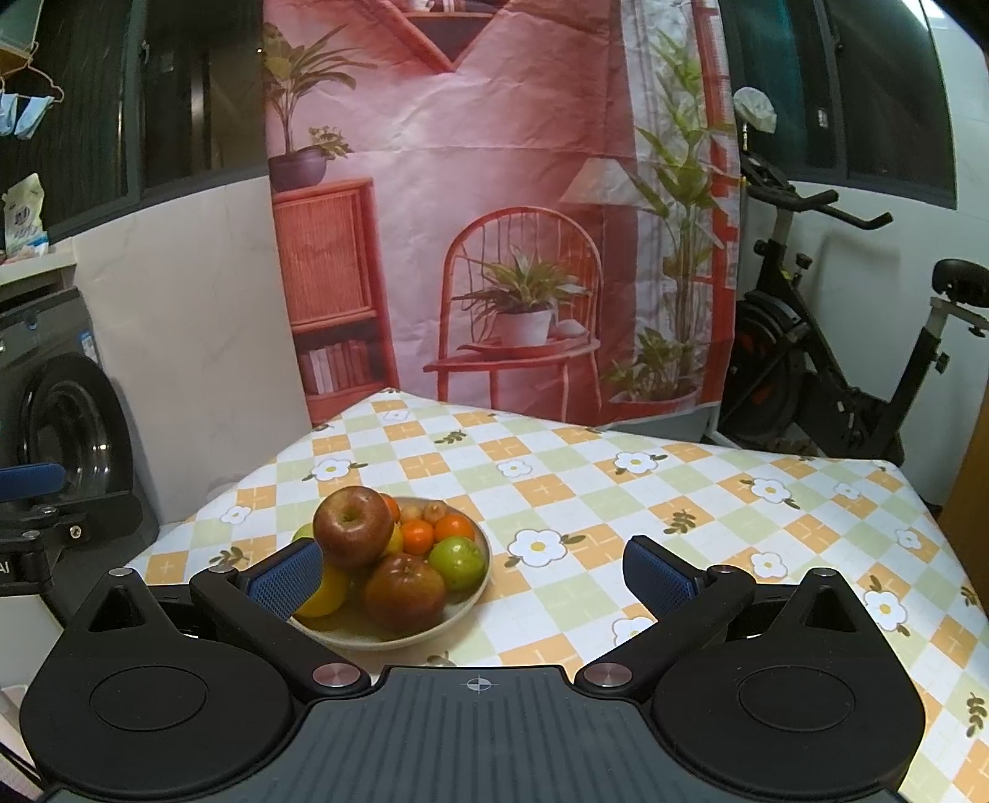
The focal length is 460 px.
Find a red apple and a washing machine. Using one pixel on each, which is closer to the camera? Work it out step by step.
Red apple: at (352, 522), depth ~ 32.5 cm
Washing machine: at (87, 425), depth ~ 91.7 cm
Comparison: 32.5 < 91.7
Closer to the camera: red apple
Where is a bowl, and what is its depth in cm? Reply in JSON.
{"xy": [345, 628], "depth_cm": 34.1}
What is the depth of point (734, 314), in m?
1.214
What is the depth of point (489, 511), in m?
0.489
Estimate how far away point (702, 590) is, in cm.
7.8
